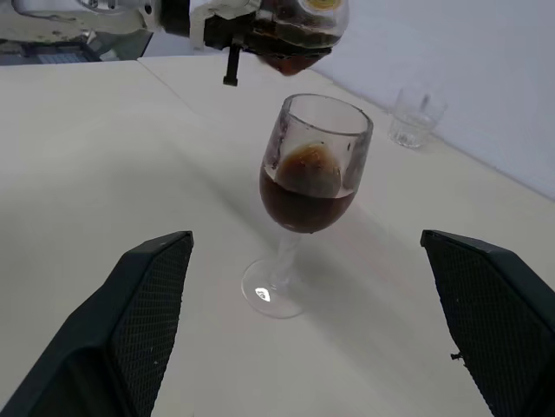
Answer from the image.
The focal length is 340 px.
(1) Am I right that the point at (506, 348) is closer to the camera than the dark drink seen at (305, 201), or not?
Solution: yes
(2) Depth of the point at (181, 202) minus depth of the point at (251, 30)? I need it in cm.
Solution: It's 13.4 cm deeper.
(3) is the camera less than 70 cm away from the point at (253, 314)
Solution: yes
